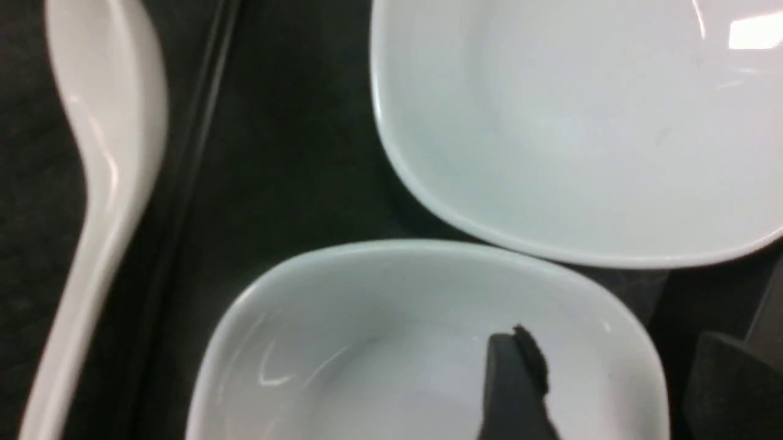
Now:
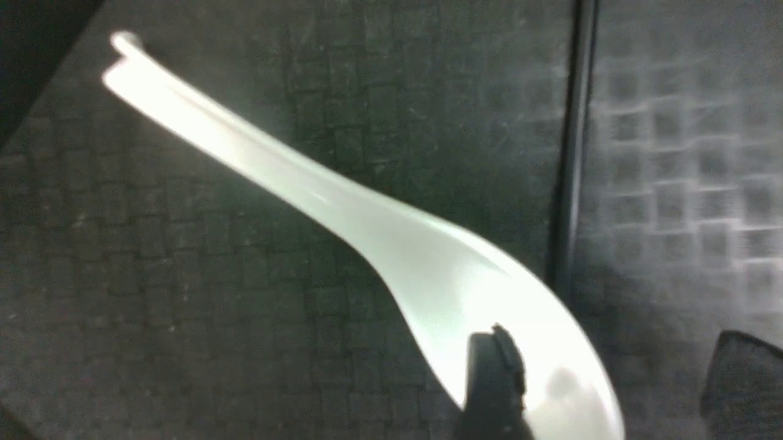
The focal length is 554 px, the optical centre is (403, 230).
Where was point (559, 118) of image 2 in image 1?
out of view
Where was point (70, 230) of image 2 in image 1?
out of view
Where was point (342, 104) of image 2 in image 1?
out of view
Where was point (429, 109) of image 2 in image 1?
out of view
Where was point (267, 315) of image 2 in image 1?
out of view
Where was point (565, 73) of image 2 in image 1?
out of view
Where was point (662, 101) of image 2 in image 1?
out of view
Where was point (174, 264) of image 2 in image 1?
out of view
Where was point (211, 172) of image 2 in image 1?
out of view
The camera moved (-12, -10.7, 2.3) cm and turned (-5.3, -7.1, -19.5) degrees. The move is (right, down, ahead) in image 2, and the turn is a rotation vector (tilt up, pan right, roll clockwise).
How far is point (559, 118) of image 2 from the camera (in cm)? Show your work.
In image 1: out of view, so can't triangulate
Depth by eye ≈ 15.1 cm
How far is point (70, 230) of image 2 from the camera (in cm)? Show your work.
In image 1: out of view, so can't triangulate
Depth by eye ≈ 17.7 cm
